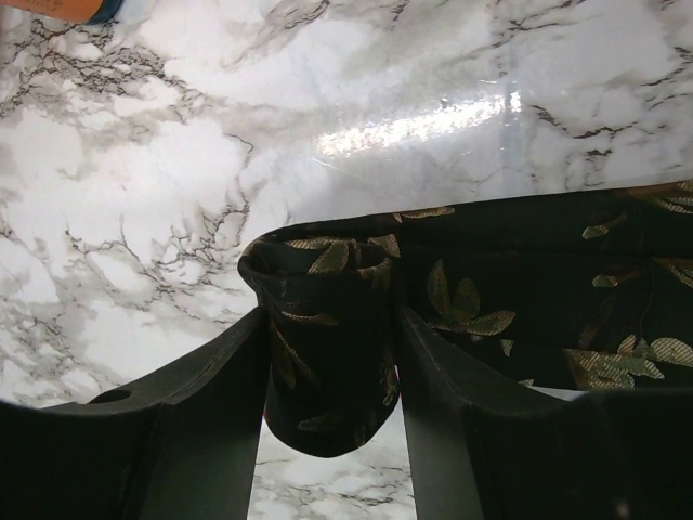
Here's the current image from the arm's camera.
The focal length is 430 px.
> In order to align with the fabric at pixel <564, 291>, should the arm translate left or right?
Right
